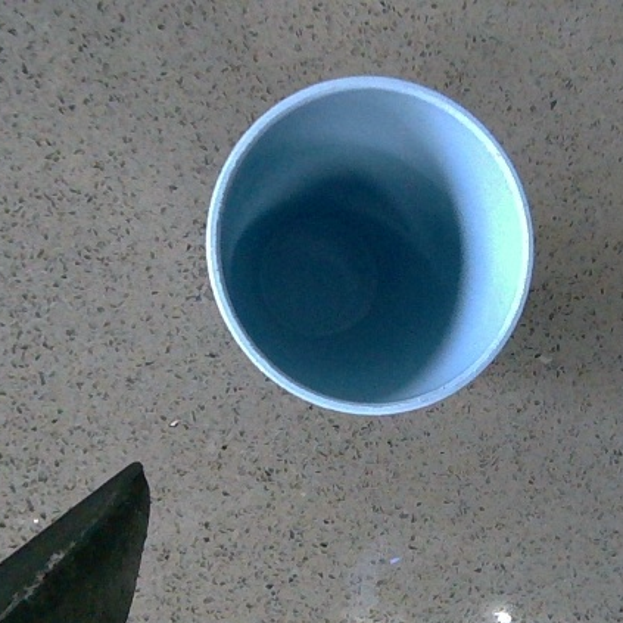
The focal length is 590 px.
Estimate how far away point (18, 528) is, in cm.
22.7
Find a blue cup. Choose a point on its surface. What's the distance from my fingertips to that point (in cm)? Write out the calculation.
Where the fingertips would meet: at (386, 486), depth ≈ 10.2 cm
Blue cup: at (371, 249), depth ≈ 24.4 cm
Ahead = object depth − fingertip depth = 24.4 − 10.2 = 14.2 cm
Right of the fingertips ≈ 0.7 cm
Down from the fingertips ≈ -6.8 cm
Distance = √(ahead² + right² + down²) = √(14.2² + 0.7² + (-6.8)²) = 15.8 cm
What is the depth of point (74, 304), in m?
0.23
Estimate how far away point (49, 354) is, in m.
0.23
